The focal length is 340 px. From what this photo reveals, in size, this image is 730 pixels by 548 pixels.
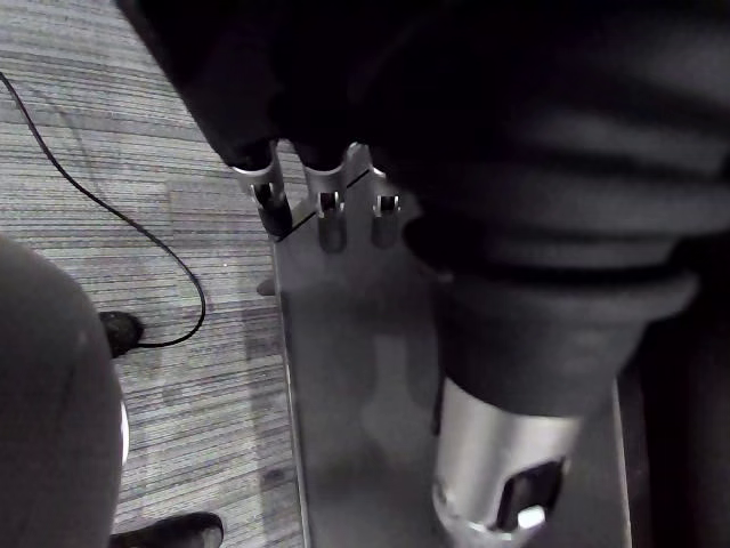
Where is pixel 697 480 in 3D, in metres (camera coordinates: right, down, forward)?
(0.081, 0.049, 0.086)

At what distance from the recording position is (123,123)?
51.8 cm

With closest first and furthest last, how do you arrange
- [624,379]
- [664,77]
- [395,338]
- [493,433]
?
[664,77] → [493,433] → [624,379] → [395,338]

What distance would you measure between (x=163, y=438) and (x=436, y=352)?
1.728ft

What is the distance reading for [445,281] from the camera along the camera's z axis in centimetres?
6.2

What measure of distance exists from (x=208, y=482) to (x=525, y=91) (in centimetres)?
67.0

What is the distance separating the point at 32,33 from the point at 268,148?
64.0 centimetres

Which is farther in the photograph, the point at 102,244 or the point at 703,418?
the point at 102,244

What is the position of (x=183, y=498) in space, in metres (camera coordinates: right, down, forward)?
(-0.293, 0.328, 0.533)

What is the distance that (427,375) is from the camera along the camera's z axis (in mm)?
190

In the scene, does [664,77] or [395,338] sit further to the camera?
[395,338]

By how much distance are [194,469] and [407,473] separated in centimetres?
47.7

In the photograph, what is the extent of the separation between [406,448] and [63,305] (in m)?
0.19

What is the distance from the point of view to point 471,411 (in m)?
0.07

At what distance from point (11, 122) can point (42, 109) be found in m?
0.04

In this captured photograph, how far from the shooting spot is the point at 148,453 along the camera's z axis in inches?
20.26

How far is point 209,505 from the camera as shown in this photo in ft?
1.80

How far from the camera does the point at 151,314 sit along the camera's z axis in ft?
1.72

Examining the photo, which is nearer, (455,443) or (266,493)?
(455,443)

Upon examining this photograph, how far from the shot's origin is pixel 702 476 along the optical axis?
85 mm

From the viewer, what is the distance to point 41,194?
47.4 centimetres

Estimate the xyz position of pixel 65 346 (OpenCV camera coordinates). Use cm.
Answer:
(-11.8, 2.4, 13.3)

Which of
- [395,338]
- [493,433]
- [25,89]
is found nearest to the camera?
[493,433]
